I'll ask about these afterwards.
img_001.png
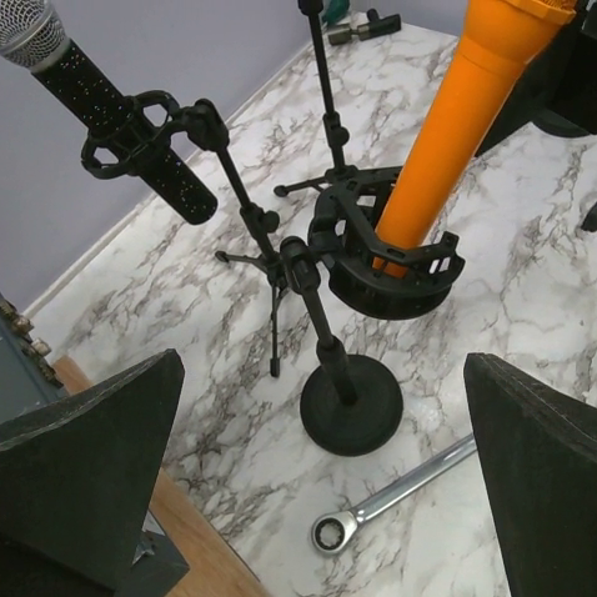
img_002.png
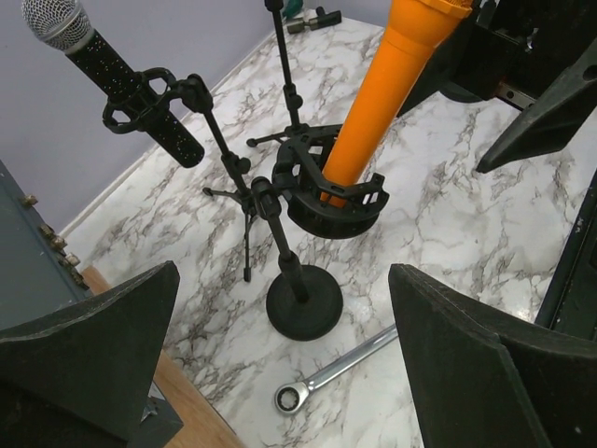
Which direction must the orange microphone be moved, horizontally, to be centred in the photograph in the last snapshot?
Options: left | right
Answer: left
